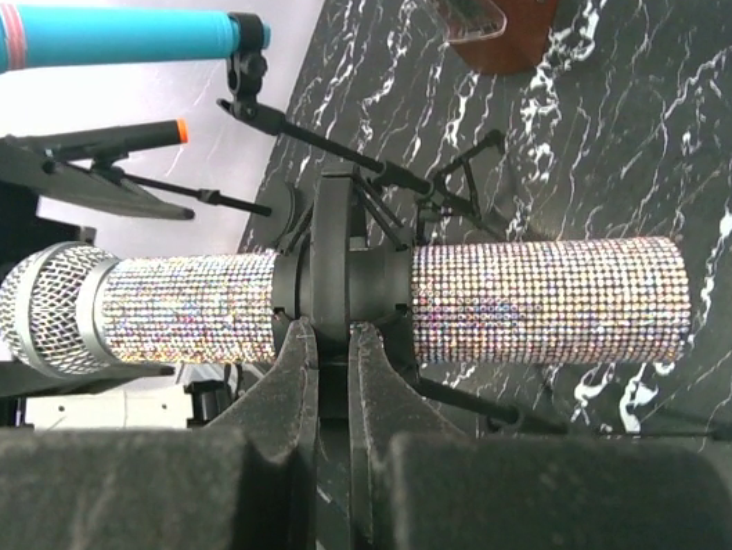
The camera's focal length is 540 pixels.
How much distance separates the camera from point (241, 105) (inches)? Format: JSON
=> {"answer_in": 15.6}
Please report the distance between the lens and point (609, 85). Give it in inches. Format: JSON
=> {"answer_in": 21.0}
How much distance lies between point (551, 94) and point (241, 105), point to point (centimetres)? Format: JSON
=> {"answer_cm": 34.9}
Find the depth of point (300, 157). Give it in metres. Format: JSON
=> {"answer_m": 0.896}
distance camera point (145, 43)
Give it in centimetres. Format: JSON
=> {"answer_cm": 33.2}
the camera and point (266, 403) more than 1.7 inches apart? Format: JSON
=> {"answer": true}
